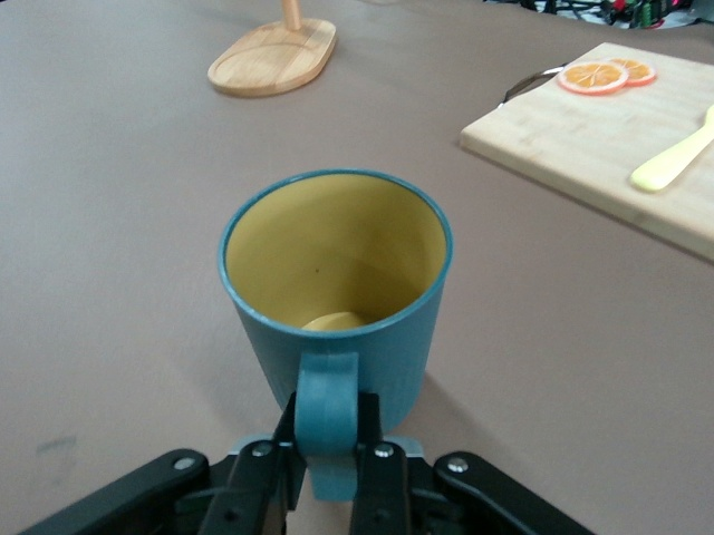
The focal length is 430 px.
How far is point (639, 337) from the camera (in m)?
0.237
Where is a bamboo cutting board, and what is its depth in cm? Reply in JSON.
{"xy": [578, 144], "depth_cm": 33.7}
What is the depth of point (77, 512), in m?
0.093
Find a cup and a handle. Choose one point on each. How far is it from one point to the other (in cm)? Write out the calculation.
Cup: at (336, 256), depth ≈ 18.4 cm
Handle: at (655, 173), depth ≈ 29.5 cm
Gap across the image ≈ 22.2 cm
Depth gap = 29.5 - 18.4 = 11.1 cm
Distance = √(gap across the image² + depth gap²) = √(22.2² + 11.1²) = 24.8 cm
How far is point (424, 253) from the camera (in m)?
0.161
